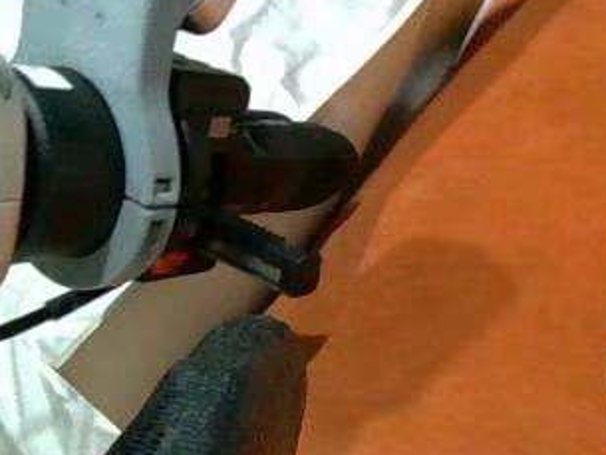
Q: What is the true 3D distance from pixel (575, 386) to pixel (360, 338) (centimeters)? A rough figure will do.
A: 7cm
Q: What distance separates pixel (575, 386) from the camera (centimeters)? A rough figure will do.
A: 20cm
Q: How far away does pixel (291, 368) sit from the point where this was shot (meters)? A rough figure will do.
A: 0.10m
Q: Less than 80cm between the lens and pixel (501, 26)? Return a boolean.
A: true
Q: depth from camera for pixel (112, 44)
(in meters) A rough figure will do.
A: 0.20m
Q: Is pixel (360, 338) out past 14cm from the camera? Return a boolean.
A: true
